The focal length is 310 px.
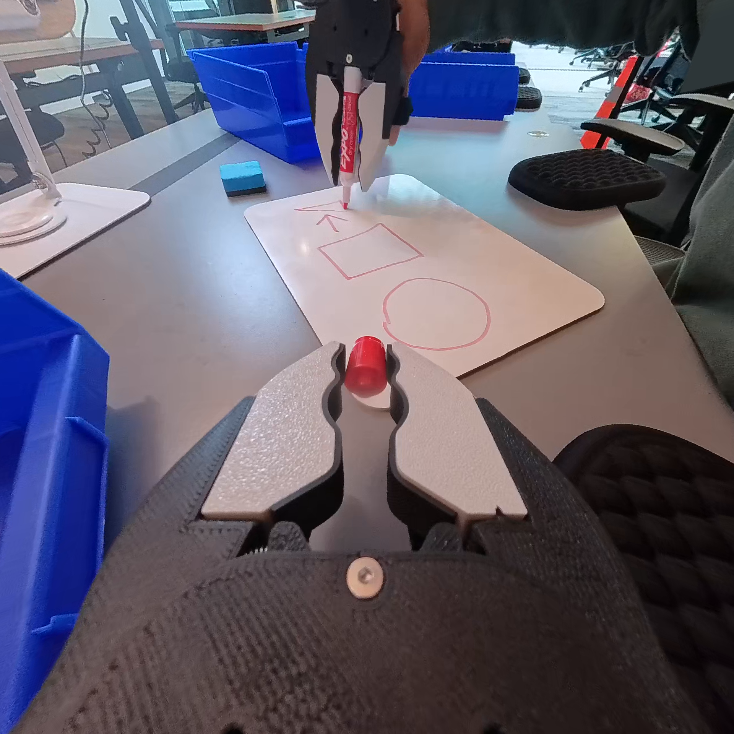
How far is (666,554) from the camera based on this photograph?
126 millimetres

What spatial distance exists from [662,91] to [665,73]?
0.113 meters

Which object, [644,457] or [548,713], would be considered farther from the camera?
[644,457]

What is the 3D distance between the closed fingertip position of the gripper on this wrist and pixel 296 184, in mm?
372

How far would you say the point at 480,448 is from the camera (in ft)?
0.257

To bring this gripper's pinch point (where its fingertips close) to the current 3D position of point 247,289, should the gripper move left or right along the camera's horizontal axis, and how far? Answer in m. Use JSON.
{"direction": "left", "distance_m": 0.104}

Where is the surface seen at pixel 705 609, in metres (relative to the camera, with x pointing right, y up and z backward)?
(0.126, -0.090, -0.115)

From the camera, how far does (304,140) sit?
1.461 feet

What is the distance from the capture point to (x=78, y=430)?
13.4 centimetres

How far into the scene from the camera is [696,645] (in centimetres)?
10.8

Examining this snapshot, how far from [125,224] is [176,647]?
438mm

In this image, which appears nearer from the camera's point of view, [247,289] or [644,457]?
[644,457]

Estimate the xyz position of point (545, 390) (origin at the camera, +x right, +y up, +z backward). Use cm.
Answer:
(11.6, -1.5, -19.9)

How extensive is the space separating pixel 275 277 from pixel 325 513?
0.248 meters

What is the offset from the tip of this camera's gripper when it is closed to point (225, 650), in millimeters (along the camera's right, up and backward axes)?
(-19, -48, 102)

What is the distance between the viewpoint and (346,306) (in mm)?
251

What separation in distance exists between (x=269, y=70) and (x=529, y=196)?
1.877ft

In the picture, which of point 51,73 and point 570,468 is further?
point 51,73

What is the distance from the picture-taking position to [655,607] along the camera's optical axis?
0.115 meters

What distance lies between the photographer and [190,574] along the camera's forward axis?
5.4 cm

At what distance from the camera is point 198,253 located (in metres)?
0.307

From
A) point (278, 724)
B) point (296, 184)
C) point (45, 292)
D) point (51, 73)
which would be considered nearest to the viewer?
point (278, 724)

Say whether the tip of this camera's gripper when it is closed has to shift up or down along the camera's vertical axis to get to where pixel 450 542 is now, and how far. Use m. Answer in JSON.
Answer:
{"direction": "down", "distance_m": 0.042}

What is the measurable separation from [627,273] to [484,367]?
0.189 metres

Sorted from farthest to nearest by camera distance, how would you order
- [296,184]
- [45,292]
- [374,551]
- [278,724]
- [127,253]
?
1. [296,184]
2. [127,253]
3. [45,292]
4. [374,551]
5. [278,724]

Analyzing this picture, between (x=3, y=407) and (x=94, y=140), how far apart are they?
11.727 feet

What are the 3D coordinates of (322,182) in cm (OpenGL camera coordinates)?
(-6.0, 25.2, -41.9)
